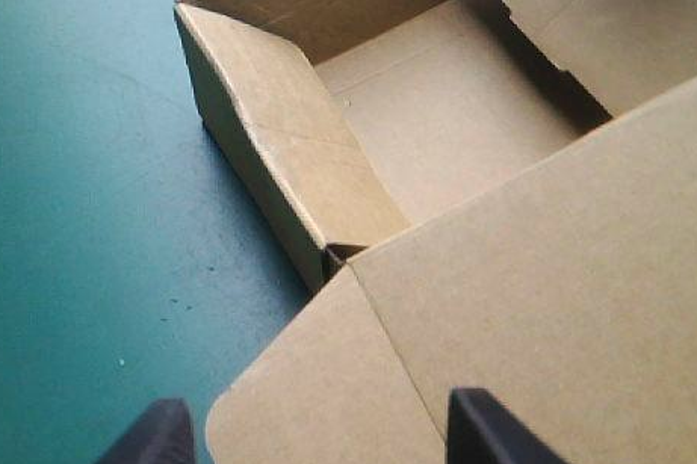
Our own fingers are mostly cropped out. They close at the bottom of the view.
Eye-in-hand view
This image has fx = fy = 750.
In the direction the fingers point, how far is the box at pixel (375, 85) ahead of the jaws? Around 43.2 cm.
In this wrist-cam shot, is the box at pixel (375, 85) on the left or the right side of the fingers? Right.
